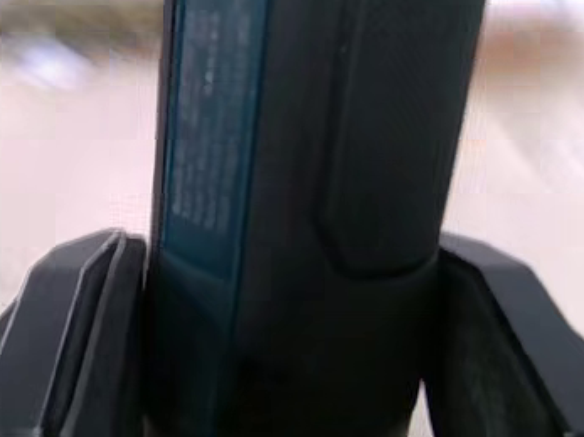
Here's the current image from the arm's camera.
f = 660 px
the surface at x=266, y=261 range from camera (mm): 68
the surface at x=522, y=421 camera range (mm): 66
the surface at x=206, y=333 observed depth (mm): 73
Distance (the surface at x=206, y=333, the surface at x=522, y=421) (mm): 33
